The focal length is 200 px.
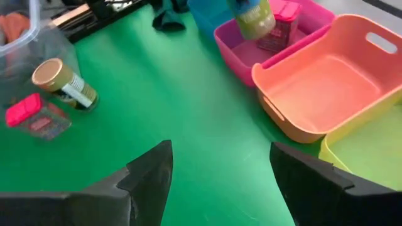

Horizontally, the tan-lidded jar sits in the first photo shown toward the left.
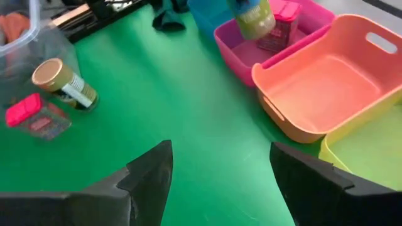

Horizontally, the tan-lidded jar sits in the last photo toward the left.
